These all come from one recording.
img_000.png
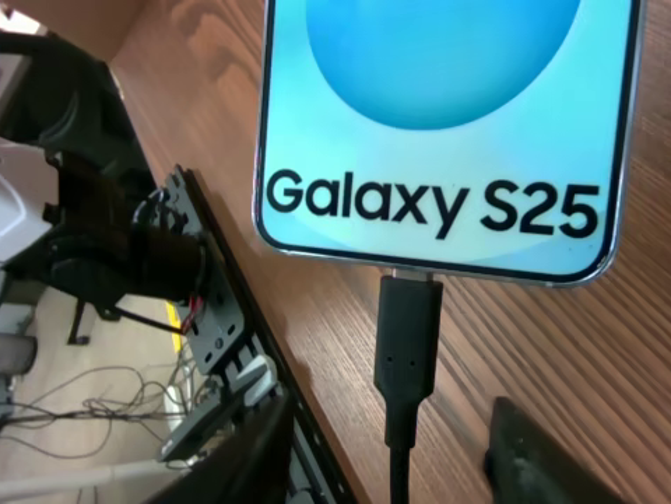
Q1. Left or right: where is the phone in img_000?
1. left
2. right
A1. 2. right

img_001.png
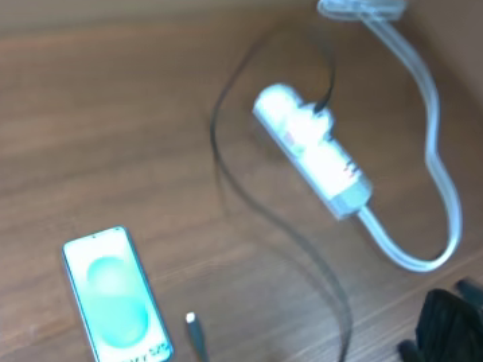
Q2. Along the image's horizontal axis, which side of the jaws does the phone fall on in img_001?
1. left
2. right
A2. 1. left

